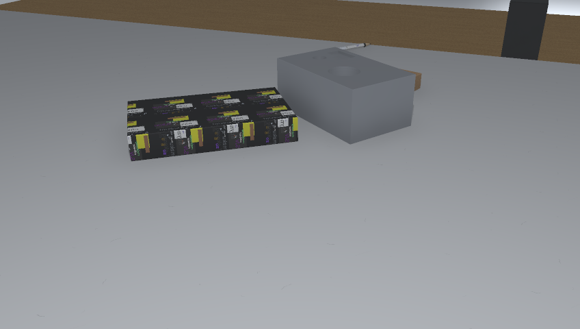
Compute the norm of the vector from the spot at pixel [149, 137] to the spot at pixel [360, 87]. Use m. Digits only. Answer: 0.236
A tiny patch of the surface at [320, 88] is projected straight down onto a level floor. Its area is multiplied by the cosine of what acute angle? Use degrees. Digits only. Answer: 90
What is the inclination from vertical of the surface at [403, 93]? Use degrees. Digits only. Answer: 0
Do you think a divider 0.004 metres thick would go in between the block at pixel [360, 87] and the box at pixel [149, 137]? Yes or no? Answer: yes
